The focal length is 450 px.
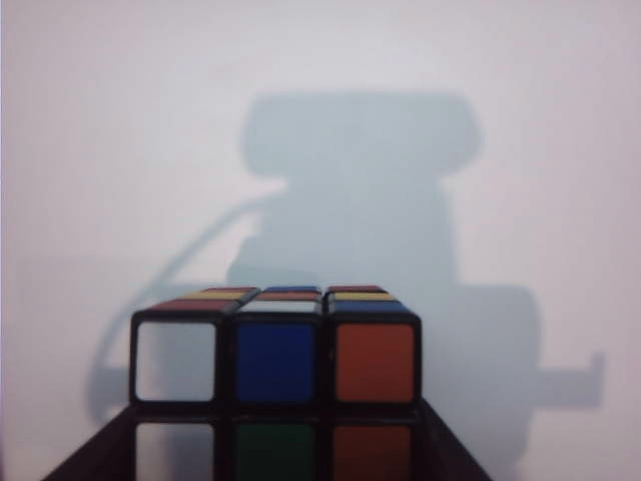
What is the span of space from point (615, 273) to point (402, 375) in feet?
0.383

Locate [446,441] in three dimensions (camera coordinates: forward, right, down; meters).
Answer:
(0.084, 0.022, 0.037)

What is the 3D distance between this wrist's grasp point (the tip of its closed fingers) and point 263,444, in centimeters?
1.0

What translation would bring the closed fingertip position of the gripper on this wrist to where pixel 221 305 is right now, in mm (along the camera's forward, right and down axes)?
(4, -14, -23)

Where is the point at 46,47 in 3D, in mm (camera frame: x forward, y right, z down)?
(162, -100, -68)

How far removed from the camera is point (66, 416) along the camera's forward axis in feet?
0.539

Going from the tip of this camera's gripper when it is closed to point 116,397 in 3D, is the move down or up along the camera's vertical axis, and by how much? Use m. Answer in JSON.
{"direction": "down", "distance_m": 0.020}

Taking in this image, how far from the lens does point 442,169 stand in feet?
0.535

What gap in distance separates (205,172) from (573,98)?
5.26 inches

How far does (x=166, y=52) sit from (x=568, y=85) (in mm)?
143

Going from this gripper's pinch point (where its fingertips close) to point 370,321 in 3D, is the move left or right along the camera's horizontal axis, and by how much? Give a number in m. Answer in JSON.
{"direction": "right", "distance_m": 0.018}

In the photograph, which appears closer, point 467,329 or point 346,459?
point 346,459

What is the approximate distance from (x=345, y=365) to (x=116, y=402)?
0.114 meters

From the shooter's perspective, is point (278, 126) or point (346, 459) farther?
point (278, 126)

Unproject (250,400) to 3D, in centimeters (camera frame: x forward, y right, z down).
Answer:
(8.8, -1.4, 3.1)

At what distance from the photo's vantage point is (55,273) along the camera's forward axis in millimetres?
164

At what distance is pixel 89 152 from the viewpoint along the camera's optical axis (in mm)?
163

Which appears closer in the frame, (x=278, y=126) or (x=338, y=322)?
(x=338, y=322)

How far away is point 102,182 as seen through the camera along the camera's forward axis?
16.3 cm

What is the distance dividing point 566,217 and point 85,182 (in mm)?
172

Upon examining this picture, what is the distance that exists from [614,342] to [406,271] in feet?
0.258

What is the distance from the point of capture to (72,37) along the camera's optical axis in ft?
0.533

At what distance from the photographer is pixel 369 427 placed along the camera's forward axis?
88 mm

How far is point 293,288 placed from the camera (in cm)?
14.8

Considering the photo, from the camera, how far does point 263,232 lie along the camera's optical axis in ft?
0.537
